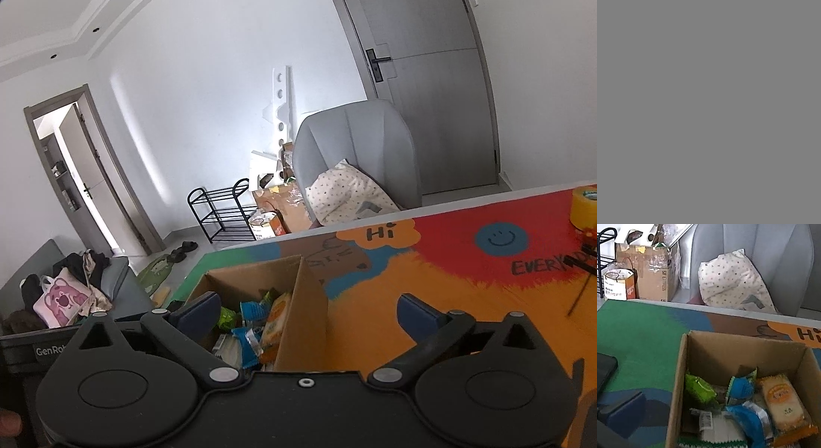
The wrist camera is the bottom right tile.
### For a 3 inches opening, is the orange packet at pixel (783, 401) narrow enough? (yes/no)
yes

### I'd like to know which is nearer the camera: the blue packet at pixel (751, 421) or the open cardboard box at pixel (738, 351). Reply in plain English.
Comparing how far the blue packet at pixel (751, 421) and the open cardboard box at pixel (738, 351) are from the camera, the nearer is the blue packet.

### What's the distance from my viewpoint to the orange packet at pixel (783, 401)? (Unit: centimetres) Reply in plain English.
The range from the camera to the orange packet at pixel (783, 401) is 29.8 centimetres.

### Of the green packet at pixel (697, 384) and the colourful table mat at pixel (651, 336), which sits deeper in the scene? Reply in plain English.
Of the green packet at pixel (697, 384) and the colourful table mat at pixel (651, 336), the one farther from the camera is the colourful table mat.

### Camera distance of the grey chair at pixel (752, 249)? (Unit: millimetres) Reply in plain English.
The depth of the grey chair at pixel (752, 249) is 1078 millimetres.

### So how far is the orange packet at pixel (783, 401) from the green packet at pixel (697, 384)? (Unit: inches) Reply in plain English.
The 3D distance between the orange packet at pixel (783, 401) and the green packet at pixel (697, 384) comes to 3.9 inches.

